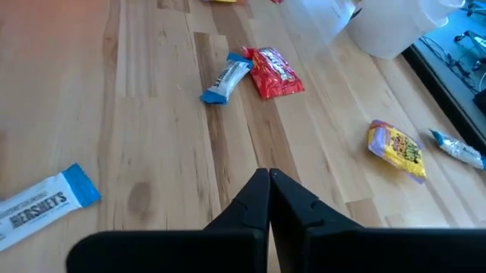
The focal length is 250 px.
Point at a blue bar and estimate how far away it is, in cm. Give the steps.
Location: (45, 204)
Endpoints: (31, 186), (50, 223)
Apparent size = √((50 - 31)² + (223 - 186)²) = 42 px
Actual size ≈ 3.0 cm
Distance = focal length · actual size / apparent size = 250 · 3.0 / 42 = 17.9 cm
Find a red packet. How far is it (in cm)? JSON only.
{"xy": [274, 72], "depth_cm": 31.7}
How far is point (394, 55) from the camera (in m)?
0.438
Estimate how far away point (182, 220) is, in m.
0.200
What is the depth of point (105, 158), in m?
0.207
